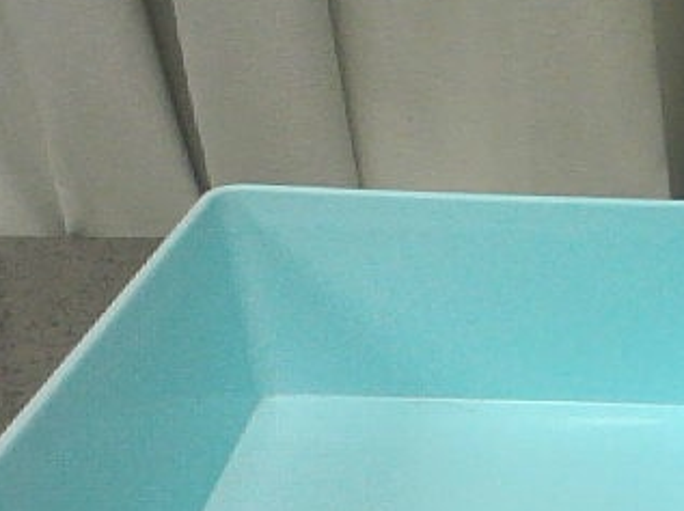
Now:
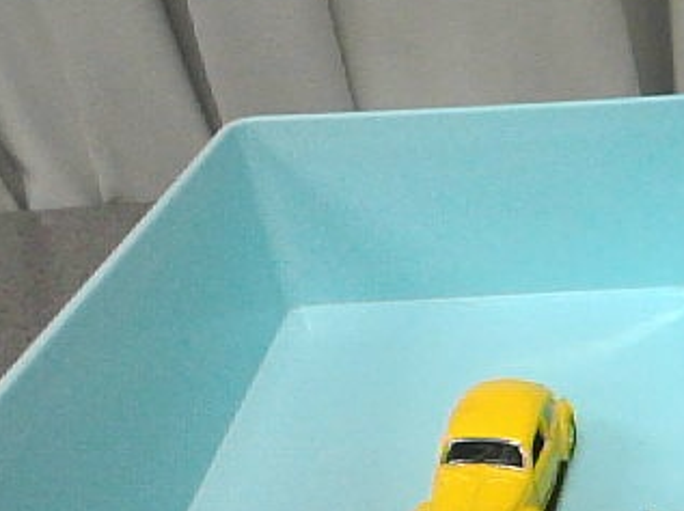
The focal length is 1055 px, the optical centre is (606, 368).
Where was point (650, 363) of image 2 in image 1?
[671, 505]
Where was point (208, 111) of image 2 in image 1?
[192, 149]
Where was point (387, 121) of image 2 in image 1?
[395, 202]
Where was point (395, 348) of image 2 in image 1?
[380, 457]
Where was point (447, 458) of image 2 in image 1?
out of view
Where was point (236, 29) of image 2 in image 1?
[231, 64]
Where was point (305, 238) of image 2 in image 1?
[288, 319]
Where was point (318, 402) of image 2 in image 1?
out of view
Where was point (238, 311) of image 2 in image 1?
[203, 409]
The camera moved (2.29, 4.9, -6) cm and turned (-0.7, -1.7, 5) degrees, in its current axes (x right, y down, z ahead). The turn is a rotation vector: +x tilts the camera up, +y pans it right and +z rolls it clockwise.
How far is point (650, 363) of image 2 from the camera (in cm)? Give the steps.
In image 1: (671, 505)
Lens distortion: small
Corrected for the turn = (671, 505) rotated by (0.7, 1.7, -5) degrees = (713, 485)
Parallax in y = 485 - 363 = 122 px
Pixels from centre = 485 - 368 = 117 px
Depth = (focal length * move down - pixels from centre * move ahead) / parallax = (1055 * 4.9 - 117 * (-6)) / 122 = (5169.5 - (-702)) / 122 = 5871.5 / 122 = 48.1 cm
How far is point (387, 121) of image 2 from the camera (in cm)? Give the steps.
In image 1: (395, 202)
Lens distortion: small
Corrected for the turn = (395, 202) rotated by (0.7, 1.7, -5) degrees = (413, 207)
Parallax in y = 207 - 121 = 86 px
Pixels from centre = 207 - 368 = -161 px
Depth = (focal length * move down - pixels from centre * move ahead) / parallax = (1055 * 4.9 - (-161) * (-6)) / 86 = (5169.5 - 966) / 86 = 4203.5 / 86 = 48.9 cm
